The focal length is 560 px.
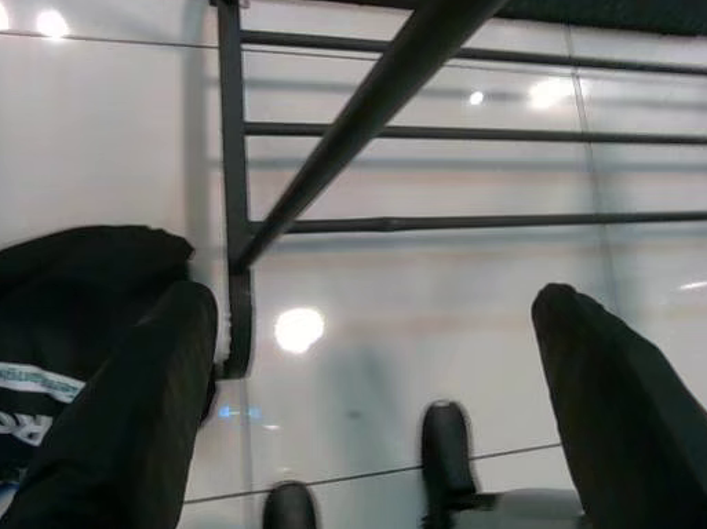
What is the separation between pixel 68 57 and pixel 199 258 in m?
0.269

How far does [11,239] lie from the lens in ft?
1.797

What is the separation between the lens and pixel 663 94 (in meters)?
0.865

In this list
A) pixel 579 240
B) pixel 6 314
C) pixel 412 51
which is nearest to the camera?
pixel 412 51

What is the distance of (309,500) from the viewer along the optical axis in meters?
0.607

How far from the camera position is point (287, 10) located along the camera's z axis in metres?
0.684

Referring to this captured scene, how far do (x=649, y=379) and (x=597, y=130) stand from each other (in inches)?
32.93

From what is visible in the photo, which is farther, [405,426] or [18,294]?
[405,426]

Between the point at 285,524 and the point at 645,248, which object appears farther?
the point at 645,248

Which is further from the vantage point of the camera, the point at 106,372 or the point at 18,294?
the point at 18,294

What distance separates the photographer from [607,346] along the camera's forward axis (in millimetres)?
84

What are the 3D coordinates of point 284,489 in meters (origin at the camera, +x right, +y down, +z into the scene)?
(-0.073, 0.239, 0.600)

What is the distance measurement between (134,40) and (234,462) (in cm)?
48.3

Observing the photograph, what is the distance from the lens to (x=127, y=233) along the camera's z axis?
55.2 cm

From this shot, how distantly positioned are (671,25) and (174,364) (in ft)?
3.376

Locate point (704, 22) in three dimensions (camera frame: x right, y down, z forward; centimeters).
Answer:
(56.5, -39.0, 89.3)

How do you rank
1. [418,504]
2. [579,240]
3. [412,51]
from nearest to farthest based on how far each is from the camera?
[412,51] → [418,504] → [579,240]

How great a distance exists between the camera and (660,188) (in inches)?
33.07

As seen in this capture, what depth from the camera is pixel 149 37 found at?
623mm

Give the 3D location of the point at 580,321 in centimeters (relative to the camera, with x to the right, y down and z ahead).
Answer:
(3.7, 0.9, 9.2)

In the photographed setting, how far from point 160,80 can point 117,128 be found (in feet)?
0.248

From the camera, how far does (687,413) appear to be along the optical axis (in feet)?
0.233

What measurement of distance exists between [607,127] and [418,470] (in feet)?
1.833
